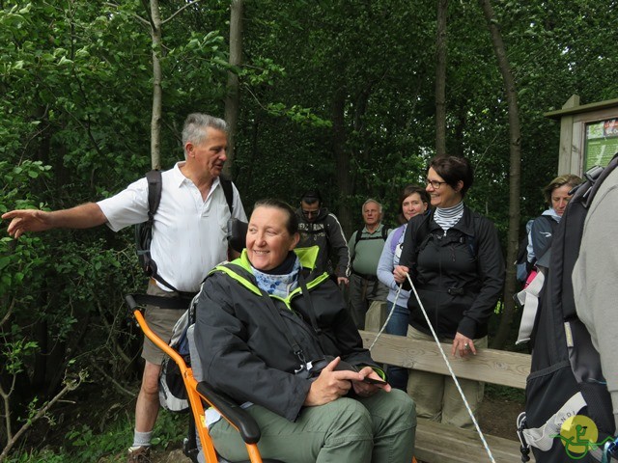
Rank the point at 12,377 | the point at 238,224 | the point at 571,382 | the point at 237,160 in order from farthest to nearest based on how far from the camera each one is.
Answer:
the point at 237,160
the point at 12,377
the point at 238,224
the point at 571,382

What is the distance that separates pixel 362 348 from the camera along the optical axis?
8.89 feet

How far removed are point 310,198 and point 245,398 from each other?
406cm

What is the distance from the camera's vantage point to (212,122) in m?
3.38

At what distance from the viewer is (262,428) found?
2168mm

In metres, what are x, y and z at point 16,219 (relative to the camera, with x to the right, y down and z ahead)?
(-1.59, -0.07, 2.79)

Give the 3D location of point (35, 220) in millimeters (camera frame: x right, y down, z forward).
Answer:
(-1528, -62, 2861)

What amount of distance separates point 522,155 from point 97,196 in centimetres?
776

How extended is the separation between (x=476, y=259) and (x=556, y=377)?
1674 mm

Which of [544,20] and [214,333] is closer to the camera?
[214,333]

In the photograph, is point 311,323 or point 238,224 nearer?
point 311,323

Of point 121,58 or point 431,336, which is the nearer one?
point 431,336

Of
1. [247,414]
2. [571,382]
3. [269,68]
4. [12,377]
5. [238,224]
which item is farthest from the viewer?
[12,377]

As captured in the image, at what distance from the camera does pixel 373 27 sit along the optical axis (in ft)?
29.0

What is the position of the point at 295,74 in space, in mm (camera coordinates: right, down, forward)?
(-235, -2834, 9258)

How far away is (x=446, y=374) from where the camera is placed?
3.18 m

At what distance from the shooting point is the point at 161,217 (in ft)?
10.8

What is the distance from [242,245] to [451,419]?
5.62 feet

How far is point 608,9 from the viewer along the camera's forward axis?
8.43 m

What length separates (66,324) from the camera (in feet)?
20.5

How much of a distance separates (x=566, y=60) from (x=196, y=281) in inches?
328

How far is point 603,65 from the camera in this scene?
8.49m

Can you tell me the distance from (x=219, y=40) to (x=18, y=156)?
10.0ft
